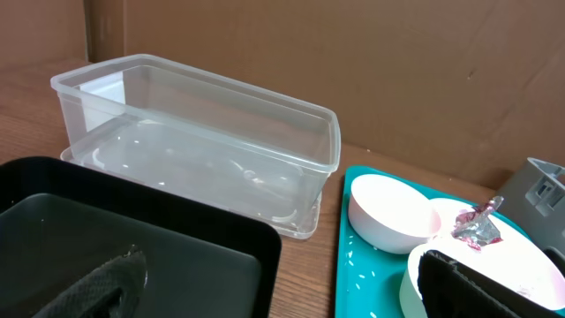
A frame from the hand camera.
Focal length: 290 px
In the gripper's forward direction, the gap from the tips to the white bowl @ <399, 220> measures 0.240 m.
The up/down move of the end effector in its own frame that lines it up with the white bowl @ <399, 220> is 0.170 m down.
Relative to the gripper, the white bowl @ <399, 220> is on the right.
